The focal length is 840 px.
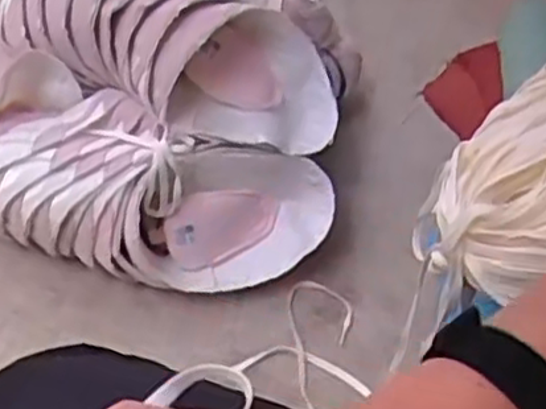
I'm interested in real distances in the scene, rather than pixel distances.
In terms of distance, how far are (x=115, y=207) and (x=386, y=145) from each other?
397mm

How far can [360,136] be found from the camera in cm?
108.0

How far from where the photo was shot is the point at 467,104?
2.671 ft

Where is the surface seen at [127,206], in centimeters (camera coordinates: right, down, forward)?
(-14.7, 0.2, 84.9)

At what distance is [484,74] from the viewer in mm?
796

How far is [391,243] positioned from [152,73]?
35.1 centimetres

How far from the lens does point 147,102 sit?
0.86 metres

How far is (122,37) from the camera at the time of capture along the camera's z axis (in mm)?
852

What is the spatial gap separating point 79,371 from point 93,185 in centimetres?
45.6

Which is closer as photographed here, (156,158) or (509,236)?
(509,236)

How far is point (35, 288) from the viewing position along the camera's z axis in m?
0.91

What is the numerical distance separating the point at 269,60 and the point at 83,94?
21.0cm

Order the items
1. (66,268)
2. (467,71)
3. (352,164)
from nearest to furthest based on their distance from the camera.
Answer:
(467,71) < (66,268) < (352,164)

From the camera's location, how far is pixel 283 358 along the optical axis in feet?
2.91

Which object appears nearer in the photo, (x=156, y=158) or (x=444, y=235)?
(x=444, y=235)

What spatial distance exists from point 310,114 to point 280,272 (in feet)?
0.62

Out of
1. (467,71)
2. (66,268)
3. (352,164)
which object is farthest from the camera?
(352,164)

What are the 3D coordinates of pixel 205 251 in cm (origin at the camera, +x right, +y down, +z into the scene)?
(-7.3, 5.1, 91.5)

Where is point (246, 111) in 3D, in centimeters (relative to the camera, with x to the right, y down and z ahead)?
(-2.9, -10.1, 90.8)

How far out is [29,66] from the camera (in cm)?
87.2

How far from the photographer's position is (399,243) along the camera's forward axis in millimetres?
990

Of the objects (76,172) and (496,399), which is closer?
(496,399)

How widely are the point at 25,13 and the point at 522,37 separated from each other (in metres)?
0.52
